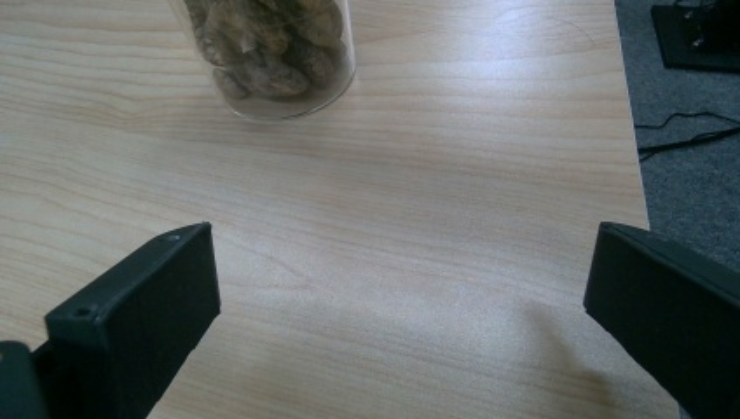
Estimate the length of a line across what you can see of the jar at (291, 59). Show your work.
Real size ≈ 5.9 cm
Endpoints: (203, 59), (353, 59)
Size in pixels = 353 - 203 = 150 px
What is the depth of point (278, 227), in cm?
13.1
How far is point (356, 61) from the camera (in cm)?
17.6
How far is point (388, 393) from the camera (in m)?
0.101
